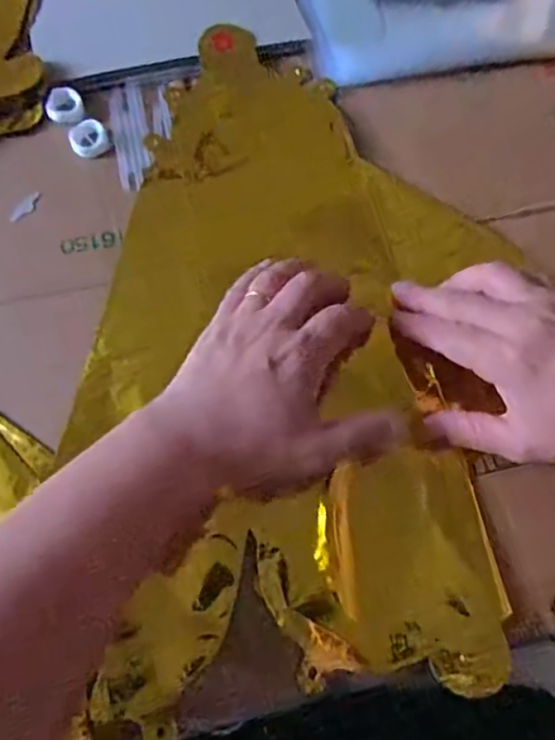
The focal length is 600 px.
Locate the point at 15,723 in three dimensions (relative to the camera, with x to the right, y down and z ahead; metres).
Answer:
(-0.100, 0.135, 0.232)

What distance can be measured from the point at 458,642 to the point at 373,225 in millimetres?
261

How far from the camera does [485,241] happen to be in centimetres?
39.5

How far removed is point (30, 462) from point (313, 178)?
0.868ft

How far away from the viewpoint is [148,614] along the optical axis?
0.945 ft

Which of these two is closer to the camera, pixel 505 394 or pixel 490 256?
pixel 505 394

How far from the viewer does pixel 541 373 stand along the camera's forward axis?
0.306 metres

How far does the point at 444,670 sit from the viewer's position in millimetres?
309

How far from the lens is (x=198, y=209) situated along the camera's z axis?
16.26 inches

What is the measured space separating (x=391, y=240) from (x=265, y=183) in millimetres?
98

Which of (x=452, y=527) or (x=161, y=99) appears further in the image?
(x=161, y=99)

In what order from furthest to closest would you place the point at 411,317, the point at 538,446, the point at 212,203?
the point at 212,203
the point at 411,317
the point at 538,446

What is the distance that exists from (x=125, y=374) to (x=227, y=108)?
0.215m

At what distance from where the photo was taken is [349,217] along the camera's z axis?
1.378ft

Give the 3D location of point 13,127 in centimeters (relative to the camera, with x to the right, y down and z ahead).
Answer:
(-19.0, -17.5, 43.1)

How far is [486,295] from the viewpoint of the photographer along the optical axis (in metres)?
0.338

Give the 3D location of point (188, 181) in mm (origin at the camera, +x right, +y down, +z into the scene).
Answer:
(-62, -131, 417)

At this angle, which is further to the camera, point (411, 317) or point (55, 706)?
point (411, 317)

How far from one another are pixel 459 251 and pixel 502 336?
97 millimetres

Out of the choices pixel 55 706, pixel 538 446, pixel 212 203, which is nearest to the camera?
pixel 55 706

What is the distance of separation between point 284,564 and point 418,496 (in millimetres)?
83

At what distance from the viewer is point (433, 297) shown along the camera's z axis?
1.185 feet

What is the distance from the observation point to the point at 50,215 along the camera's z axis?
0.407 meters
